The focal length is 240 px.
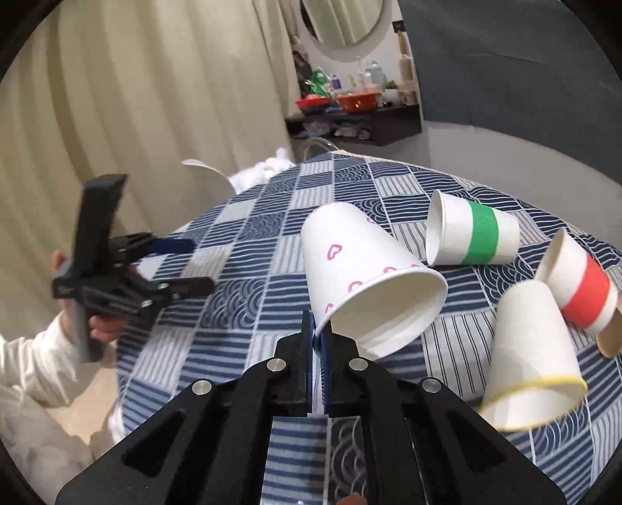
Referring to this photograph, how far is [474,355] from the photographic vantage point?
0.457ft

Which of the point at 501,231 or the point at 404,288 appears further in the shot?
the point at 501,231

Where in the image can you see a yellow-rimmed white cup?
[533, 350]

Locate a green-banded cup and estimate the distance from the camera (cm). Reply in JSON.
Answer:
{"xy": [470, 235], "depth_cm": 17.0}

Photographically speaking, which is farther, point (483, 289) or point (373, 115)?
point (373, 115)

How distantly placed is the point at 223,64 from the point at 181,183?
24.66 inches

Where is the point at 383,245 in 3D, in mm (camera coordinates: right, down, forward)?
(38, -7, 121)

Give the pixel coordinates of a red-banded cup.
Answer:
(579, 284)

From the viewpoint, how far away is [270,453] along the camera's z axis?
12.3 centimetres

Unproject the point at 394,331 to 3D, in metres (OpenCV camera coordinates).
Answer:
(0.055, 0.047, 0.143)

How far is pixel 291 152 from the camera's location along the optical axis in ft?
3.818

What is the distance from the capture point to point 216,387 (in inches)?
2.60

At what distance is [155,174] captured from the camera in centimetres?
89.1

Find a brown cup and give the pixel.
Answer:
(610, 338)

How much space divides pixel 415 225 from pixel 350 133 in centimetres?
80.0

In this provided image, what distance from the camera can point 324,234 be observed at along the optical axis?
151 mm

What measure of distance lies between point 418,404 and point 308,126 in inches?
49.57

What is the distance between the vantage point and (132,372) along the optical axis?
0.191m

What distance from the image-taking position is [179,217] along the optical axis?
1.047 metres

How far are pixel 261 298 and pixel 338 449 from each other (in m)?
0.164

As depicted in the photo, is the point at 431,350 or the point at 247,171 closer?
the point at 431,350
